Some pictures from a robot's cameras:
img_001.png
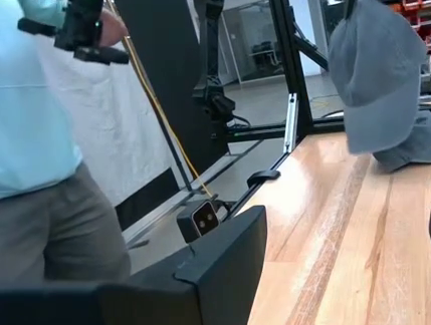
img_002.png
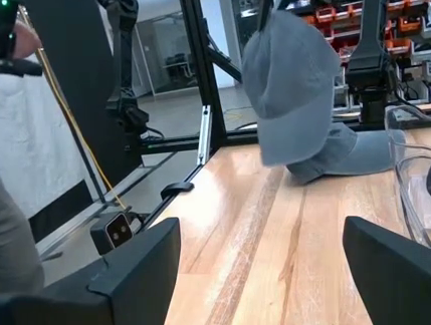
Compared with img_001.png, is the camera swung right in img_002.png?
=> yes
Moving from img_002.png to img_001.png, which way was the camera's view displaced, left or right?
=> left
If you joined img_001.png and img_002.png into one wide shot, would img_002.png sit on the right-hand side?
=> yes
